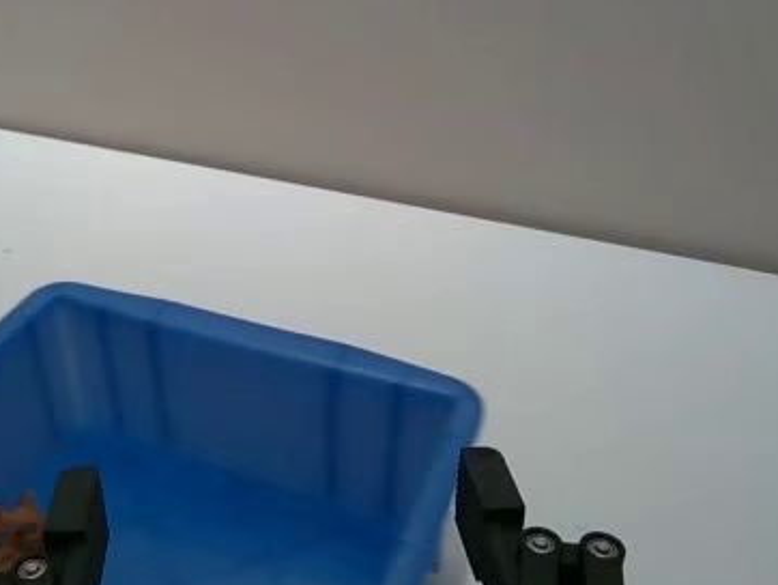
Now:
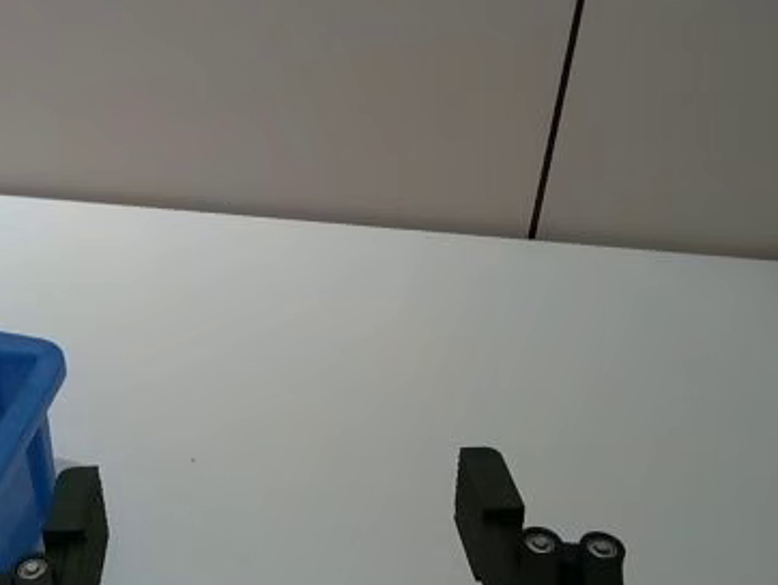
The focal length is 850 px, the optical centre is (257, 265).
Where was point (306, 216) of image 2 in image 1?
[682, 250]
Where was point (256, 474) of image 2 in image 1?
[660, 559]
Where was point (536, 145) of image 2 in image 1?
out of view
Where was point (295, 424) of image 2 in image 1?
[701, 505]
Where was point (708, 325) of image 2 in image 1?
out of view
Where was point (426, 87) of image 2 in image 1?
out of view
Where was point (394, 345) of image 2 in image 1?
out of view
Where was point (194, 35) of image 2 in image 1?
[590, 38]
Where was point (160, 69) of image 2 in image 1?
[540, 74]
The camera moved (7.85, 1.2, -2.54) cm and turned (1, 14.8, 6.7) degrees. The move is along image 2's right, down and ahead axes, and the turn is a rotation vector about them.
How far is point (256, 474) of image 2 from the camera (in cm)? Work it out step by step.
In image 1: (660, 559)
Lens distortion: small
Without the rotation = (660, 559) rotated by (-1, -14.8, -6.7) degrees = (446, 517)
Parallax in x = 446 − 256 = 190 px
Pixels from centre = 446 − 257 = 189 px
Depth = (focal length × move right − pixels from centre × move ahead) ÷ parallax = (850 × 7.85 − 189 × (-2.54)) ÷ 190 = (6672.5 − (-480.06)) ÷ 190 = 7152.56 ÷ 190 = 37.6 cm
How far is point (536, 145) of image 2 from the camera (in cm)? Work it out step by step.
In image 1: out of view, so can't triangulate
Estimated depth ≈ 49.9 cm
